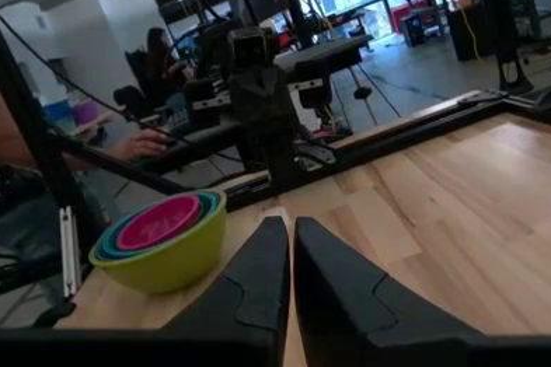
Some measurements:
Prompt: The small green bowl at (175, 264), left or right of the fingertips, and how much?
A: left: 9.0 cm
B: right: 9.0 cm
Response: A

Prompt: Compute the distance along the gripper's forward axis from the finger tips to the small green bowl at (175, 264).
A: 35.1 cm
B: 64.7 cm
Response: A

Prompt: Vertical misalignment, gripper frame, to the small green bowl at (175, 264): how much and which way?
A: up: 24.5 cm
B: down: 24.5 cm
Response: B

